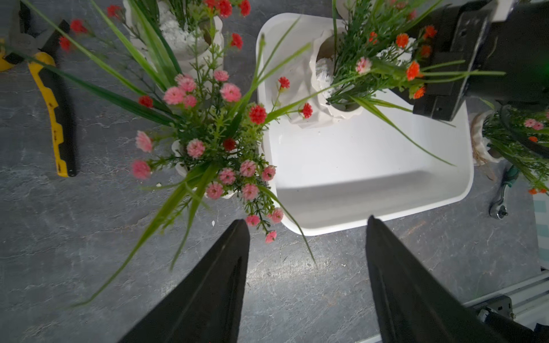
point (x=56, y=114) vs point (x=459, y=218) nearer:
point (x=56, y=114)
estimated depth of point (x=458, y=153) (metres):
0.335
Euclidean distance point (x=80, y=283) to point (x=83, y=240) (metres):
0.045
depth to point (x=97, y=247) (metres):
0.222
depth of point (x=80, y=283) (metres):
0.216
